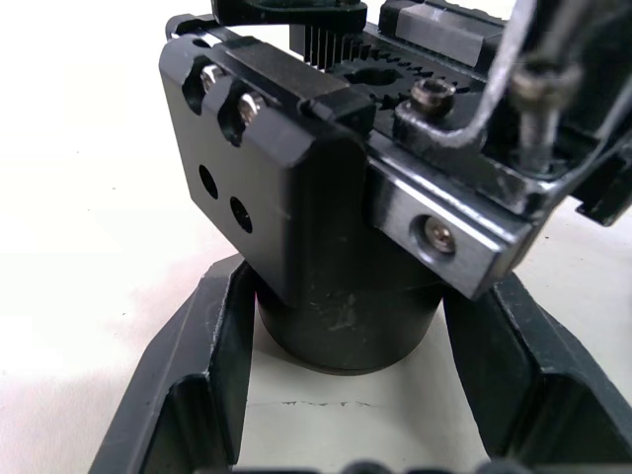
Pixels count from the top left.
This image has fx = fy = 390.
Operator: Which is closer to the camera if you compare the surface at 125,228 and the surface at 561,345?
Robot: The surface at 561,345
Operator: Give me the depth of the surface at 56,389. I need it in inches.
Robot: Approx. 3 inches
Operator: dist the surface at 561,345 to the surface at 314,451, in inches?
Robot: Approx. 2 inches
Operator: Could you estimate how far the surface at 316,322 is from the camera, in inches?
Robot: Approx. 3 inches
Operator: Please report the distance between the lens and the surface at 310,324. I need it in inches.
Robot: Approx. 3 inches
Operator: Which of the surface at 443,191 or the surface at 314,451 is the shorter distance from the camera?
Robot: The surface at 443,191
